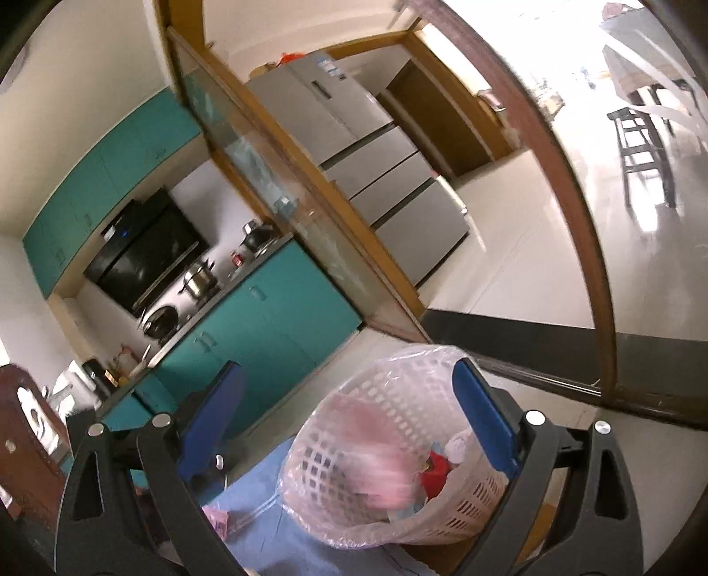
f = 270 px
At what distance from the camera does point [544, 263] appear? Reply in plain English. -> Estimated at 40.6 inches.
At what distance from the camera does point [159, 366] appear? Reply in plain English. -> Estimated at 52.2 inches.
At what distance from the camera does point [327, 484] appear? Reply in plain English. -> Estimated at 12.2 inches.
